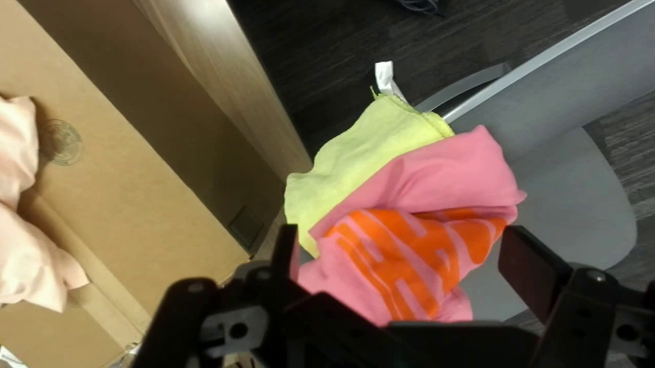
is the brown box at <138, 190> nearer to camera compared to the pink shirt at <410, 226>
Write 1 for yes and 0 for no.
0

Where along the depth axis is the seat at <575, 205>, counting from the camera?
Roughly 80.5 centimetres

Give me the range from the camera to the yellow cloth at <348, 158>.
Roughly 32.9 centimetres

